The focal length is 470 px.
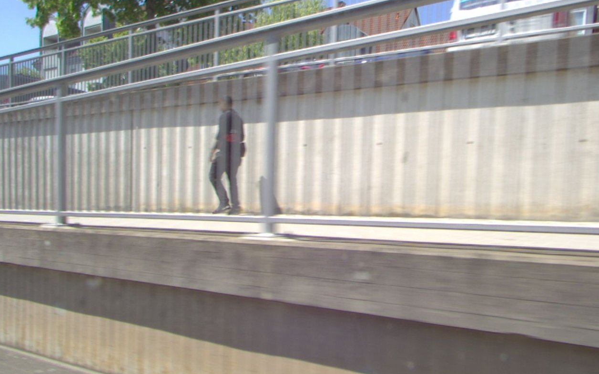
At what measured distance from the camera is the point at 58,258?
413 centimetres

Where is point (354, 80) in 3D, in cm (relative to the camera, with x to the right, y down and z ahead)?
(32, -58, 267)

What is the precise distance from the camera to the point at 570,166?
5.08 metres

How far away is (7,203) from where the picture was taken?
5.03 meters

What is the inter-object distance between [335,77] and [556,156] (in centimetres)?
367

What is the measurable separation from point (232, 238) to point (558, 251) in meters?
1.95

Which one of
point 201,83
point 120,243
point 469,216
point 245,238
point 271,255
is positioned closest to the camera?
point 271,255

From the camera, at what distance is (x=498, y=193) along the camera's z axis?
18.1 feet

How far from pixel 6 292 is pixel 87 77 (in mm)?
2331

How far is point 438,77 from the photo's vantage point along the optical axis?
2.39 m

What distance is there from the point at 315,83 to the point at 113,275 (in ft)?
6.97

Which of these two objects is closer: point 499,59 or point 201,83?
point 499,59

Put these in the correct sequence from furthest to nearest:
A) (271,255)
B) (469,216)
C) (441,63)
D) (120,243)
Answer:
(469,216) > (120,243) > (271,255) > (441,63)

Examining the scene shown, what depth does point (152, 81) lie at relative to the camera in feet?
11.9

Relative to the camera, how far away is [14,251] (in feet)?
14.9

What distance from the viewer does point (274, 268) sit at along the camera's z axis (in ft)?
9.02

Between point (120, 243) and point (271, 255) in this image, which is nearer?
point (271, 255)

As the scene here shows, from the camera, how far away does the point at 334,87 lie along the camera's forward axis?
2773 mm

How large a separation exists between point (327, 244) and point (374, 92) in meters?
0.89

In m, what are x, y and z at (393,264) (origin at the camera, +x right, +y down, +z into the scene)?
(0.48, 0.38, 2.35)

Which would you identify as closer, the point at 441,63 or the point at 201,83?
the point at 441,63

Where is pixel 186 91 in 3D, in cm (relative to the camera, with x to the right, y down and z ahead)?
(-81, -66, 349)

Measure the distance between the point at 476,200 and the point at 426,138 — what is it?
0.99 m
